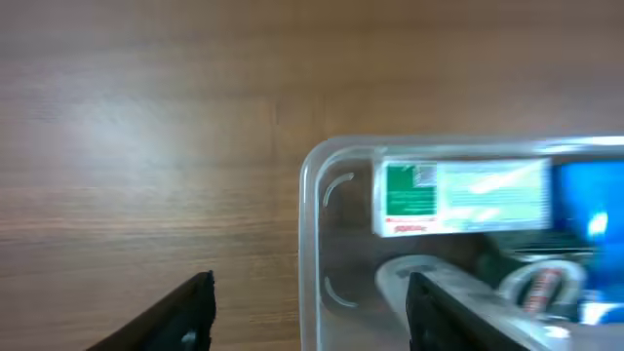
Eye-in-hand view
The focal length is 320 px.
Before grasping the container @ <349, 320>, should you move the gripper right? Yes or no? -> yes
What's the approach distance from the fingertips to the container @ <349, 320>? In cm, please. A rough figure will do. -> 9 cm
